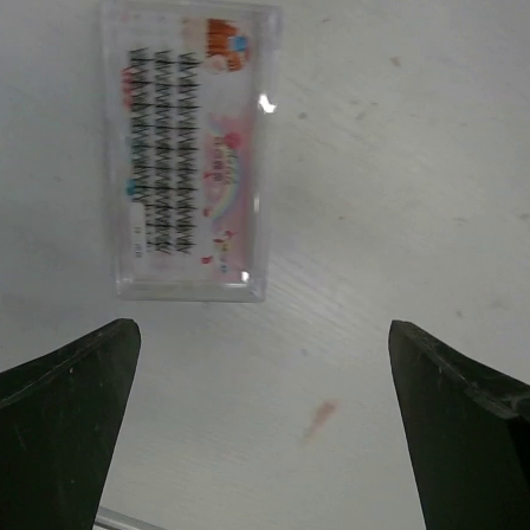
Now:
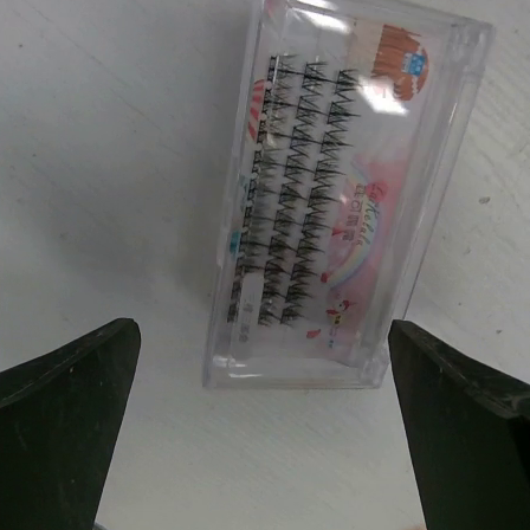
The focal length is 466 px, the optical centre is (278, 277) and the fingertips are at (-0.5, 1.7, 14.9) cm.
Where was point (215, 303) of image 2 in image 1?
[119, 235]
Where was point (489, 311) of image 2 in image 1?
[329, 203]
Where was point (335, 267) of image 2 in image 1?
[213, 204]
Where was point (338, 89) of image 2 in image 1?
[184, 67]
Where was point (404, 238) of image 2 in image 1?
[260, 175]
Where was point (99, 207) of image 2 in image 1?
out of view
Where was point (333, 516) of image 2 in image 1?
[257, 414]
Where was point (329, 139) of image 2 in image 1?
[184, 104]
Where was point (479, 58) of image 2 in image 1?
[279, 27]
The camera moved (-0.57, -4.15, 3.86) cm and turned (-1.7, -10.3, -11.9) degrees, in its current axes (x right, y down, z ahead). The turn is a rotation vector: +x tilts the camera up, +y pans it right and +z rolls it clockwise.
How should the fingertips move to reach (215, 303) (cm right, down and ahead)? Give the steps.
In image 1: (119, 235)
Lens distortion: small
Corrected for the turn = (119, 235) rotated by (1.7, 10.3, 11.9) degrees = (220, 201)
Parallax in y = 201 - 303 = -102 px
Pixels from centre = 201 - 277 = -76 px
Depth = (focal length * move down - pixels from centre * move ahead) / parallax = (466 * (-4.15) - (-76) * 3.86) / (-102) = (-1933.9 - (-293.36)) / (-102) = -1640.54 / (-102) = 16.1 cm
Right of the camera = (x - centre x) * depth / focal length = (215 - 278) * 16.1 / 466 = -2.2 cm
Down from the camera = (y - centre y) * depth / focal length = (303 - 277) * 16.1 / 466 = 0.9 cm
From the fingertips = (right, down, depth) - fingertips = (-2.2, 0.9, 16.1) - (-0.5, 1.7, 14.9) = (-1.7, -0.8, 1.2) cm
Between the fingers? maybe
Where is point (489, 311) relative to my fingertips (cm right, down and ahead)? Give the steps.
In image 1: (329, 203)
Lens distortion: small
Corrected for the turn = (329, 203) rotated by (1.7, 10.3, 11.9) degrees = (433, 207)
Parallax in y = 207 - 311 = -104 px
Pixels from centre = 207 - 277 = -70 px
Depth = (focal length * move down - pixels from centre * move ahead) / parallax = (466 * (-4.15) - (-70) * 3.86) / (-104) = (-1933.9 - (-270.2)) / (-104) = -1663.7 / (-104) = 16.0 cm
Right of the camera = (x - centre x) * depth / focal length = (489 - 278) * 16.0 / 466 = 7.2 cm
Down from the camera = (y - centre y) * depth / focal length = (311 - 277) * 16.0 / 466 = 1.2 cm
From the fingertips = (right, down, depth) - fingertips = (7.2, 1.2, 16.0) - (-0.5, 1.7, 14.9) = (7.7, -0.5, 1.1) cm
Between the fingers? no
